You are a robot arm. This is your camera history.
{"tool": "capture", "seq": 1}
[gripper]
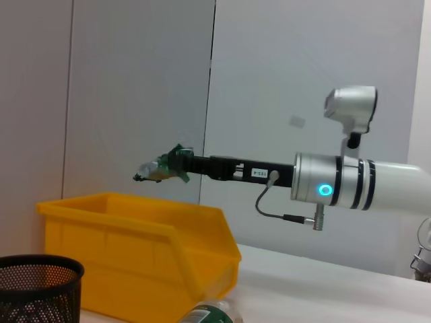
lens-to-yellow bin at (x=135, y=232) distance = 44.7 centimeters
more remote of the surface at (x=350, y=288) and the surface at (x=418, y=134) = the surface at (x=418, y=134)
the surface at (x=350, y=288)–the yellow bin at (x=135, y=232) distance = 37.5 centimeters
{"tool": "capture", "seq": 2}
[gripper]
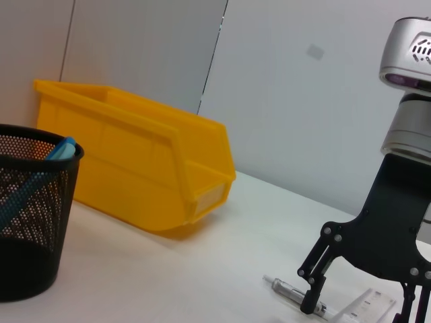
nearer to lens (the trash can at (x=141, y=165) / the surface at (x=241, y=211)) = the trash can at (x=141, y=165)
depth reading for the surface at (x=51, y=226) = 29.5 centimeters
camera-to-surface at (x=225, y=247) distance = 46.3 centimeters
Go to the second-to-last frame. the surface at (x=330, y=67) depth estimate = 79.6 centimeters
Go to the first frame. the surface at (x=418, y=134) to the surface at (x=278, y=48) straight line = 174.0 centimeters
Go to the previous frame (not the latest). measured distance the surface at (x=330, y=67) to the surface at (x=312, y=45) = 5.6 centimeters
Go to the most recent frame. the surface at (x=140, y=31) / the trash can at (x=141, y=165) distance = 26.4 centimeters
